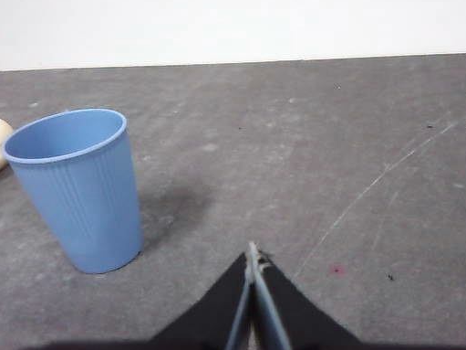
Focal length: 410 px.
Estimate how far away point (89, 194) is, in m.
0.272
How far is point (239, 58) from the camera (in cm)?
74.6
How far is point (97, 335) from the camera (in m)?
0.267
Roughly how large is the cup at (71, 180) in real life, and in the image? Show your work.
Actual size ≈ 12.4 cm
Opposite edges: (61, 113), (86, 273)
Size in the image = √((86 − 61)² + (273 − 113)²) = 162 px
